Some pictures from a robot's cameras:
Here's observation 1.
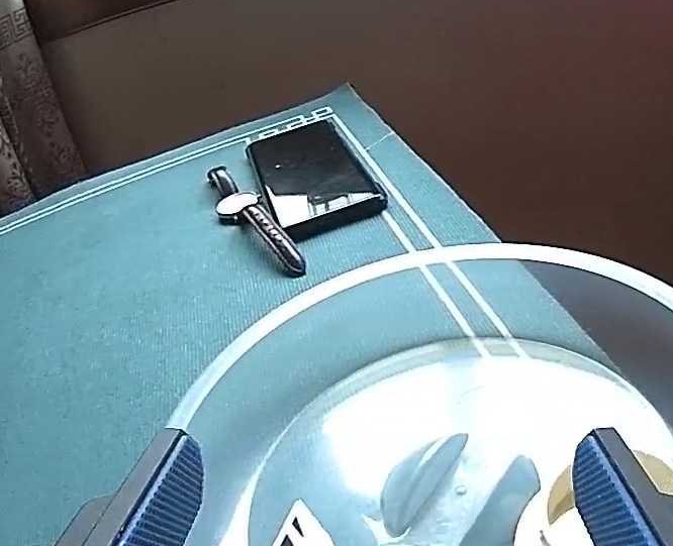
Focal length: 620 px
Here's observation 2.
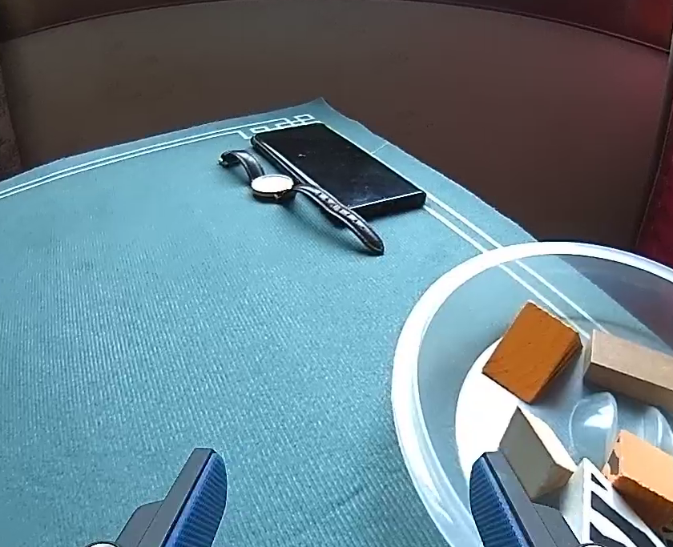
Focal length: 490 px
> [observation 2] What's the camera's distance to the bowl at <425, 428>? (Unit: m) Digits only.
0.161
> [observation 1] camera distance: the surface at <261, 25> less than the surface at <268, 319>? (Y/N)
N
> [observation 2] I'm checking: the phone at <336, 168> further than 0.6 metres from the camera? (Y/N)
N
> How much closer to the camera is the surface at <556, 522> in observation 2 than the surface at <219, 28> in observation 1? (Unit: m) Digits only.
0.678
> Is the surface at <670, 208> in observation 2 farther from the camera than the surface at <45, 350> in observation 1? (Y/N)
Y
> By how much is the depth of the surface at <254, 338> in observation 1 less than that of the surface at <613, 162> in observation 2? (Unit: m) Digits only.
0.357
